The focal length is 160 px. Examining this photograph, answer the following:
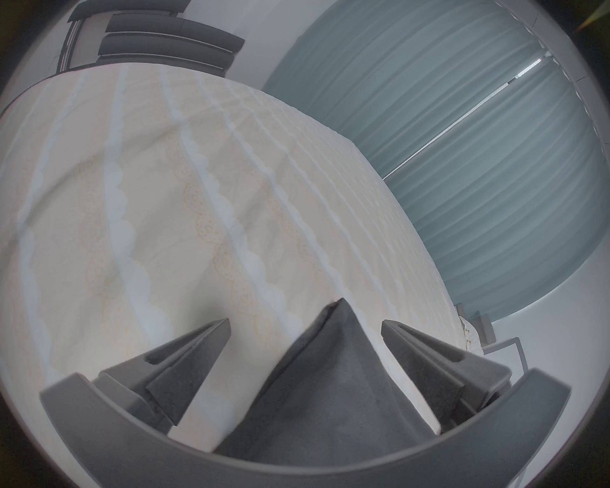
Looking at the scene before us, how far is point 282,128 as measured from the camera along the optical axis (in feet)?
1.002

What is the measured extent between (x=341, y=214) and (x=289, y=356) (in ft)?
0.703

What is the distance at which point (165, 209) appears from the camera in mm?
95

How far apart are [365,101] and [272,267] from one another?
1.569m

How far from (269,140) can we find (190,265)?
0.771 feet

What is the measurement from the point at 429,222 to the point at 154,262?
1.471 metres

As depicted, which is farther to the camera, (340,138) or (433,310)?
(340,138)

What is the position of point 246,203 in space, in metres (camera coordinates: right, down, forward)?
(-0.054, -0.038, 0.146)

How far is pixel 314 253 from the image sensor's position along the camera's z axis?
0.174 meters

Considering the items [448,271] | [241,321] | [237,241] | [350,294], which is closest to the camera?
[241,321]

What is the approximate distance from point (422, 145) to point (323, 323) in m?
1.412

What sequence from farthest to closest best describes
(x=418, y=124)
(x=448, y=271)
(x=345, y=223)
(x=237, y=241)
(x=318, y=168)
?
(x=448, y=271) > (x=418, y=124) > (x=318, y=168) > (x=345, y=223) > (x=237, y=241)

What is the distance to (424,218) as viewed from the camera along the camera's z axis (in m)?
1.096

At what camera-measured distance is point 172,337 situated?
0.222 feet

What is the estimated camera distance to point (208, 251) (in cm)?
10.5

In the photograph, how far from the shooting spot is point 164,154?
0.356 ft

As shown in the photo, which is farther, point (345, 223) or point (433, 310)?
point (433, 310)

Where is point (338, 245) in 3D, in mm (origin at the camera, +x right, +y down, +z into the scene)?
(44, 1, 213)

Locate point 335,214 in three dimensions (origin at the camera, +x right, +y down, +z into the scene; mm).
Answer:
(48, -46, 249)

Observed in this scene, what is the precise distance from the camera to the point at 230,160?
0.160 m

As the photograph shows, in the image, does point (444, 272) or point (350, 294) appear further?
point (444, 272)

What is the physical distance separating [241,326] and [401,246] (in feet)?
1.505

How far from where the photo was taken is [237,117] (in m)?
0.218
